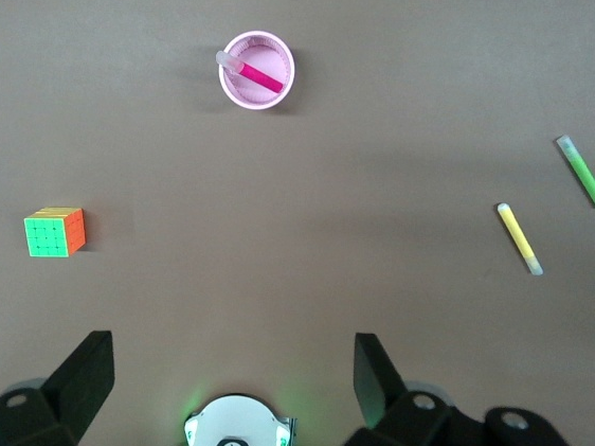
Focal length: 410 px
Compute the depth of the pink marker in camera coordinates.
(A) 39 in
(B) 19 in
B
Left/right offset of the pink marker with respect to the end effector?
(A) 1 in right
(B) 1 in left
B
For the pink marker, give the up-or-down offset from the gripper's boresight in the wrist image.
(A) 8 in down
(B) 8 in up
B
